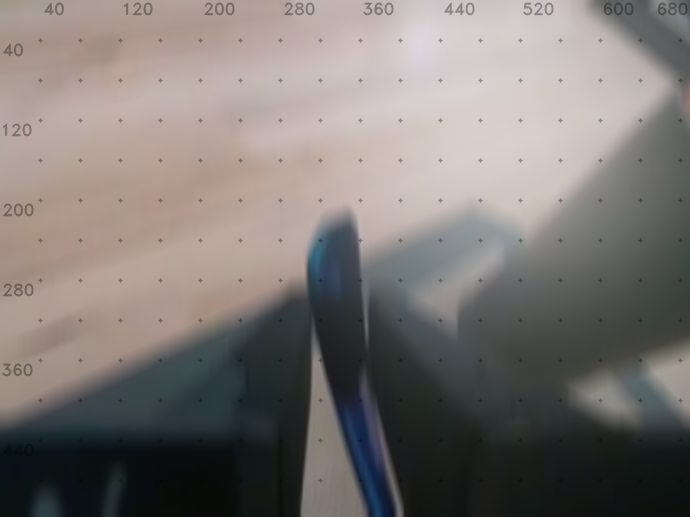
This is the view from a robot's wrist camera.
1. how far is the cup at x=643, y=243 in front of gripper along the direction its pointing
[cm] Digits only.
5.8
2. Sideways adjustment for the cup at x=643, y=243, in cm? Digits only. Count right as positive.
+9.7
